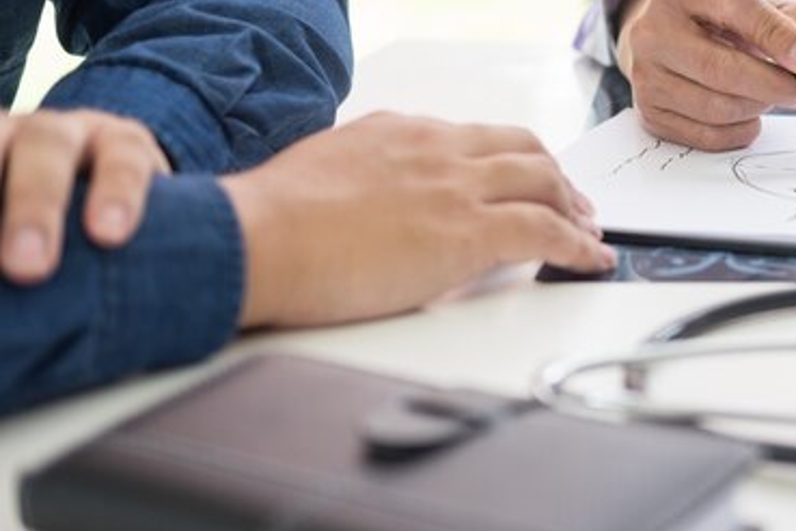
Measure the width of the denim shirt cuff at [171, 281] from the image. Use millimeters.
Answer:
About 87 millimeters
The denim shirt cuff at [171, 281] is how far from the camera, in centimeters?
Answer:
About 111.5 centimeters
